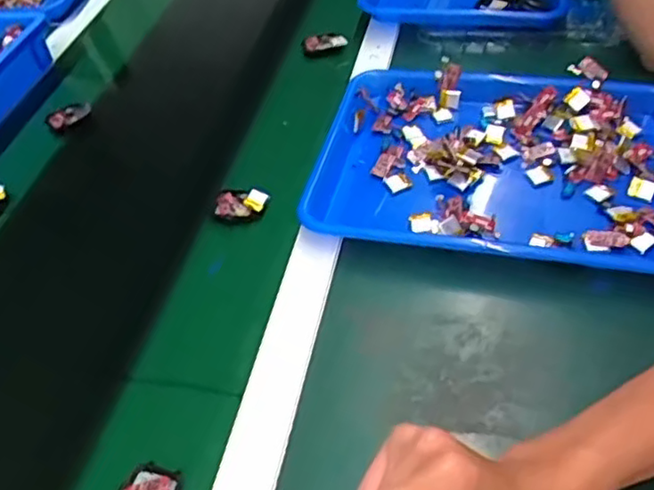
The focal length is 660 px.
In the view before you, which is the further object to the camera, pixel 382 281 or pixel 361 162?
pixel 361 162

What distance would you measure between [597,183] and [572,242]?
0.235 feet

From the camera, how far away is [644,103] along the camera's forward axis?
2.078 ft

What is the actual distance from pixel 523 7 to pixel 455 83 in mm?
148

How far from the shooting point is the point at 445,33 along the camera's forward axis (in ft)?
2.52

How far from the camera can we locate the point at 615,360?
48.4cm

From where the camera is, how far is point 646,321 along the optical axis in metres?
0.51

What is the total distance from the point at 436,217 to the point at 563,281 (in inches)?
4.69

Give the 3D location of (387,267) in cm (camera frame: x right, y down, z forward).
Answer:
(5.1, 1.9, 54.9)

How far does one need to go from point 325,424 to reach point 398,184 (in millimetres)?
240

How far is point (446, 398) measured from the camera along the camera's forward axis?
467 millimetres

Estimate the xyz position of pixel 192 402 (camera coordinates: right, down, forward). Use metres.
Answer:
(-0.099, 0.116, 0.491)

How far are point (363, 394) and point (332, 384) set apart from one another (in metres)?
0.02

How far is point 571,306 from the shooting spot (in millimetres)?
513

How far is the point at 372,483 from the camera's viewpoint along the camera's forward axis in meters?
0.35

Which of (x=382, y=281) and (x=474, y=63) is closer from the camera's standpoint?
(x=382, y=281)

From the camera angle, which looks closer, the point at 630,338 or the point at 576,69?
the point at 630,338

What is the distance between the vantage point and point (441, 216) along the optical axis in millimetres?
570

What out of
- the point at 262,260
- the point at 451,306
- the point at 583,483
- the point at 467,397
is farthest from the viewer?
the point at 262,260

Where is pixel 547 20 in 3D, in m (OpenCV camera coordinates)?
(0.253, -0.257, 0.738)

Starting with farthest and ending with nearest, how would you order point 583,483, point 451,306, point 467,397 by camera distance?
1. point 451,306
2. point 467,397
3. point 583,483

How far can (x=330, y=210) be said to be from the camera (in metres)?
0.57

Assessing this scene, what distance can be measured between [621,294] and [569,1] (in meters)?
0.45
